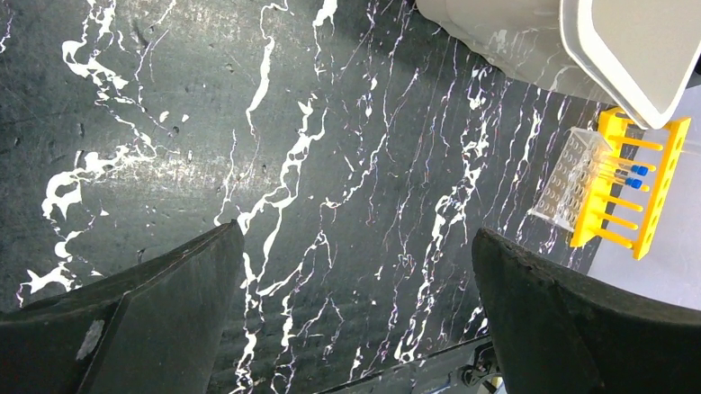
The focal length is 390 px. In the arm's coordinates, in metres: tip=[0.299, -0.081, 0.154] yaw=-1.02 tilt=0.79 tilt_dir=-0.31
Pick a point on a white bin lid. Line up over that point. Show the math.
White bin lid: pixel (641, 7)
Spot straight below the gripper: (225, 143)
Error right in the image ≈ 0.347 m
Error up in the image ≈ 0.085 m
Image right, in the arm's axes = (cos(yaw), sin(yaw)) = (cos(-1.02), sin(-1.02)) = (0.523, -0.852)
Image up, in the arm's axes = (-sin(yaw), cos(yaw)) = (0.852, 0.523)
Move = error right × image right + error up × image up = 0.347 × (0.523, -0.852) + 0.085 × (0.852, 0.523) = (0.254, -0.251) m
New position = tip + move = (0.299, -0.081) + (0.254, -0.251) = (0.553, -0.332) m
Distance to move = √(0.254² + (-0.251)²) = 0.357 m
Lined up already (within 0.02 m)? 0.357 ≥ 0.02, so no
